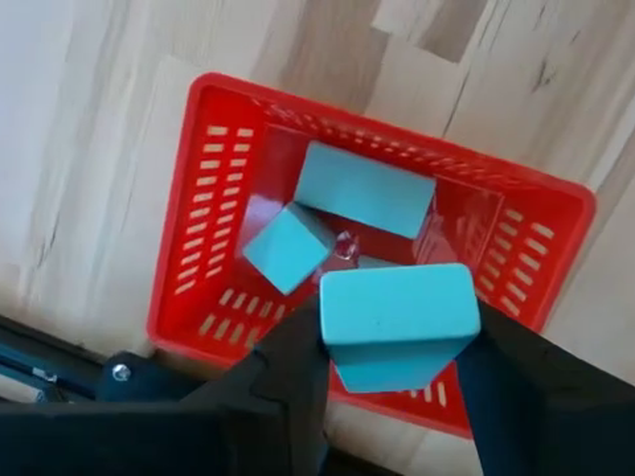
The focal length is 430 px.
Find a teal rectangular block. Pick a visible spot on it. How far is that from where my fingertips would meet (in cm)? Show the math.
Where the fingertips would meet: pixel (390, 317), depth ≈ 11.0 cm
Teal rectangular block: pixel (287, 250), depth ≈ 19.3 cm
Ahead = object depth - fingertip depth = 19.3 - 11.0 = 8.3 cm
Right of the fingertips ≈ -3.8 cm
Down from the fingertips ≈ -1.5 cm
Distance = √(ahead² + right² + down²) = √(8.3² + (-3.8)² + (-1.5)²) = 9.3 cm
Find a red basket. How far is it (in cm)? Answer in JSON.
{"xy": [508, 218], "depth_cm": 20.4}
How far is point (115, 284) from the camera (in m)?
0.239
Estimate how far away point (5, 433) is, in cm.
3.5
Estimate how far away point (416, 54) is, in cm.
19.9
